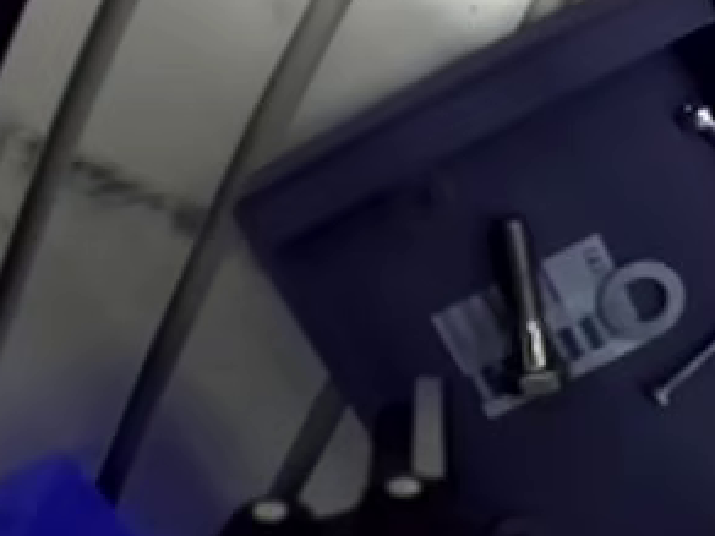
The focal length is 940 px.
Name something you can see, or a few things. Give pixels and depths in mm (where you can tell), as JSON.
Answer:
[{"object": "ring", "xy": [637, 302]}, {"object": "thin small screw", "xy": [699, 363], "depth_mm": 251}, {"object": "dark tray", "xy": [429, 167]}]

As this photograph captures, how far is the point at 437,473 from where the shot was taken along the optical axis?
0.137 meters

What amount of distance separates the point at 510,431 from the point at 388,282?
57mm

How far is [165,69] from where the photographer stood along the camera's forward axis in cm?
23.9

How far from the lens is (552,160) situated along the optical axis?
237mm

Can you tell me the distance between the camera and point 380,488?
0.444 ft

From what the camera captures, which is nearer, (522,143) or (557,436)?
(522,143)

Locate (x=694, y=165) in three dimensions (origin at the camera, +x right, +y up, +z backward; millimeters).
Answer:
(88, 28, -236)

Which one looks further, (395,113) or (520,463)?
(520,463)

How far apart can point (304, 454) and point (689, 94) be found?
0.497 feet

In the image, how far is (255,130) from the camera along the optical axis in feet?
0.814

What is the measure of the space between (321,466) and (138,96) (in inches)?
4.73

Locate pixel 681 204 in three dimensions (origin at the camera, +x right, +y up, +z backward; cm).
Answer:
(8.6, 1.8, -23.9)

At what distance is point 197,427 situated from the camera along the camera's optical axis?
27.3 cm

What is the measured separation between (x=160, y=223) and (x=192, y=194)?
0.041ft

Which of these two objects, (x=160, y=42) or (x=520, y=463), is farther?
(x=520, y=463)

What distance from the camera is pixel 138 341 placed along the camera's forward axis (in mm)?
265

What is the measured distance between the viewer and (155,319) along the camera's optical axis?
0.861ft
